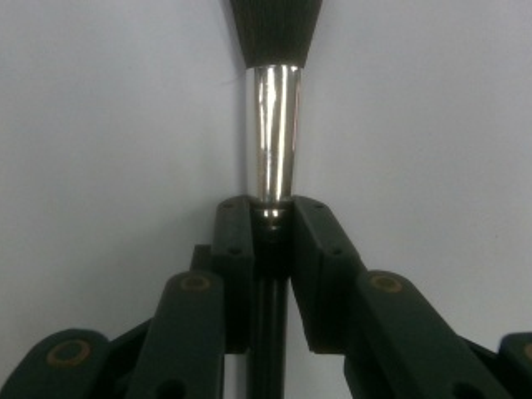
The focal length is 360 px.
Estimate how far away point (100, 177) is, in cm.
10.4
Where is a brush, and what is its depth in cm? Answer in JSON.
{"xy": [276, 22], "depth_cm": 8.0}
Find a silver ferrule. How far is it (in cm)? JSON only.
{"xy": [273, 78], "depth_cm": 8.0}
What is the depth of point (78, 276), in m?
0.108
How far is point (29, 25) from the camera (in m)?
0.094
